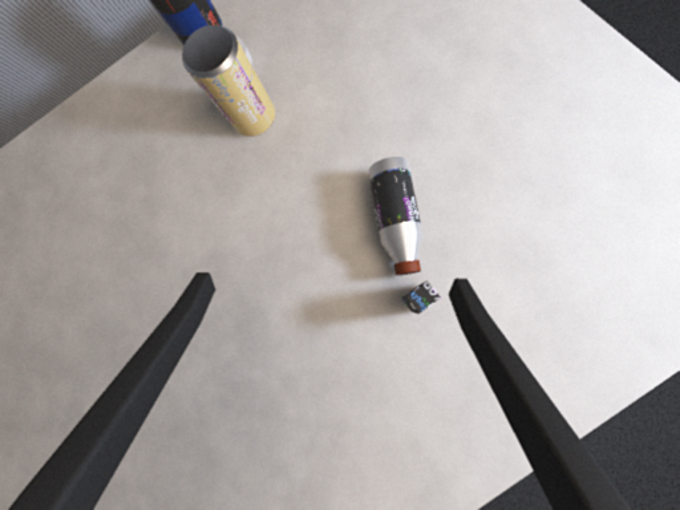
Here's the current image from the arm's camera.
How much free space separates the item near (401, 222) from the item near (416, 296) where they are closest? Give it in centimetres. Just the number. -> 1.4
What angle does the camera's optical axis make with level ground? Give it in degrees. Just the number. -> 78
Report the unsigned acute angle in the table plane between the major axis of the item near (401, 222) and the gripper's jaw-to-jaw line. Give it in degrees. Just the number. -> 80
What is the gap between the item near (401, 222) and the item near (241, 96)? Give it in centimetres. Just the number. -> 16.6
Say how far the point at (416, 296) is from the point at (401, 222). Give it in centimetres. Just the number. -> 8.7
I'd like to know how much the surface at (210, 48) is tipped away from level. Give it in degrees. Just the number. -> 0
